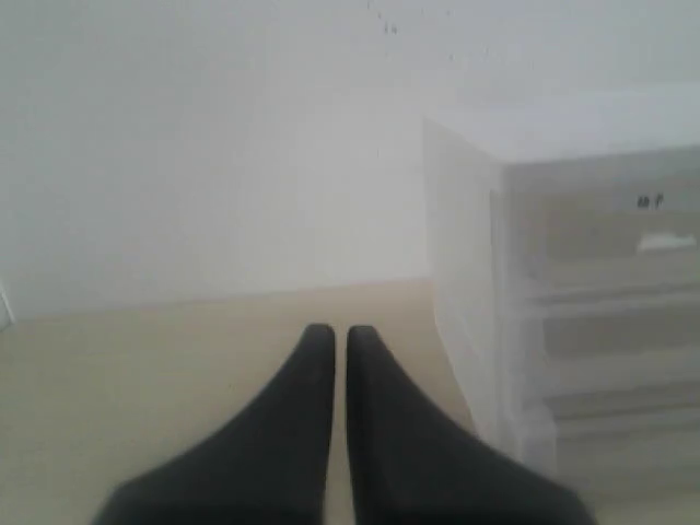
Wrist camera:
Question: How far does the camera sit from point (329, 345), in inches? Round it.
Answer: 4

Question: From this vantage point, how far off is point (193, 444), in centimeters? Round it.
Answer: 43

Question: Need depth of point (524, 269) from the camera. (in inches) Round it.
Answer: 12

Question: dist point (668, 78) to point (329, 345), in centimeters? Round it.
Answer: 65

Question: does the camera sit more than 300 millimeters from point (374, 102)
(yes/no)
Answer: Yes

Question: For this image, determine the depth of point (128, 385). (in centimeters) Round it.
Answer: 52

